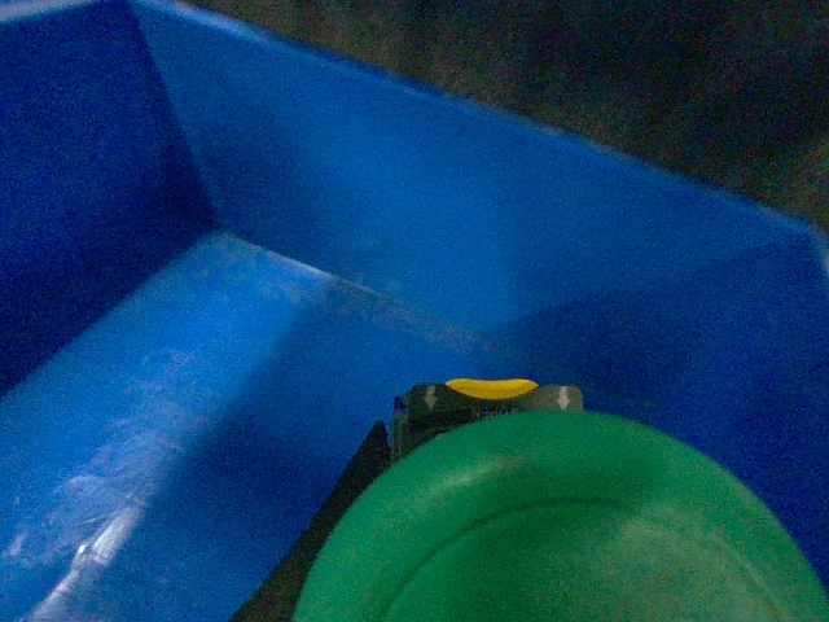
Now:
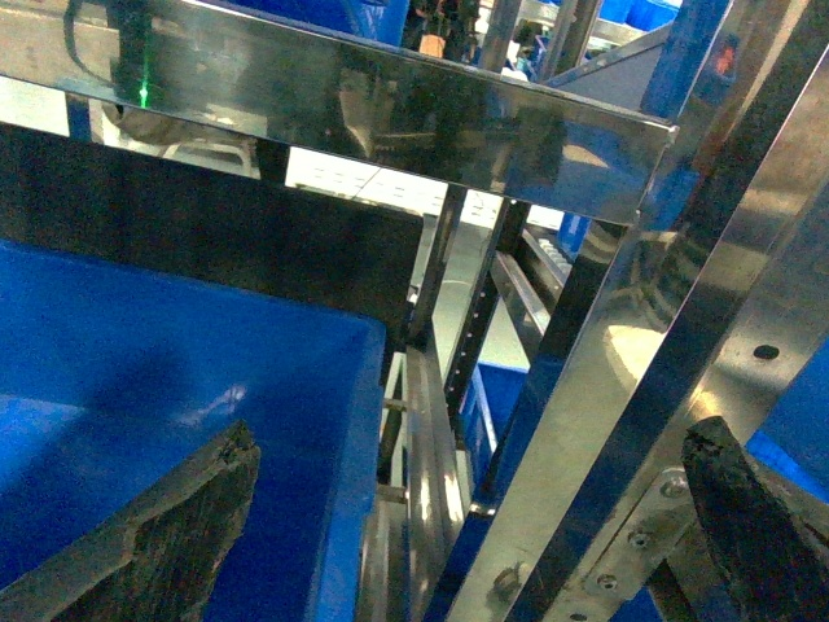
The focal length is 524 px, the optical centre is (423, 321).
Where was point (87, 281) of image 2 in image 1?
[369, 103]
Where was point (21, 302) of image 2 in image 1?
[283, 128]
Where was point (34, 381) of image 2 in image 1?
[286, 236]
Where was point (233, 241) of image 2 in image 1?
[602, 49]
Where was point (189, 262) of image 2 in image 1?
[518, 83]
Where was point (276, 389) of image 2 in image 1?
[603, 300]
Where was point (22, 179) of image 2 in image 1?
out of view
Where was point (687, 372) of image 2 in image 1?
out of view
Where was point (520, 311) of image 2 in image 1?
out of view
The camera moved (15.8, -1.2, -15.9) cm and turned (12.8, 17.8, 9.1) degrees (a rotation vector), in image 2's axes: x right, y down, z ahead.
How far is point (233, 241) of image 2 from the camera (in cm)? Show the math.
Same point in image 1: (602, 49)
Lens distortion: small
With the camera's turn undone = (602, 49) rotated by (-12.8, -17.8, -9.1) degrees = (395, 183)
Disparity in x = 395 - 233 = 162 px
Pixels from centre = 395 - 423 = -28 px
Depth = (focal length × move right - pixels from centre × move ahead) / disparity = (524 × 15.8 - (-28) × (-15.9)) / 162 = (8279.2 - 445.2) / 162 = 7834 / 162 = 48.4 cm
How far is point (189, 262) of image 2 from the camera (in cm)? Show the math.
Same point in image 1: (518, 83)
Lens distortion: small
With the camera's turn undone = (518, 83) rotated by (-12.8, -17.8, -9.1) degrees = (326, 215)
Disparity in x = 326 - 189 = 137 px
Pixels from centre = 326 - 423 = -97 px
Depth = (focal length × move right - pixels from centre × move ahead) / disparity = (524 × 15.8 - (-97) × (-15.9)) / 137 = (8279.2 - 1542.3) / 137 = 6736.9 / 137 = 49.2 cm
